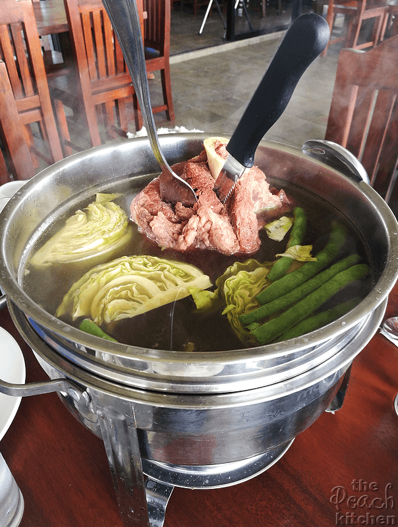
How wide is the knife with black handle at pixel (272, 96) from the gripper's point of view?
24 millimeters.
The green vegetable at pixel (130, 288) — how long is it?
121 millimeters.
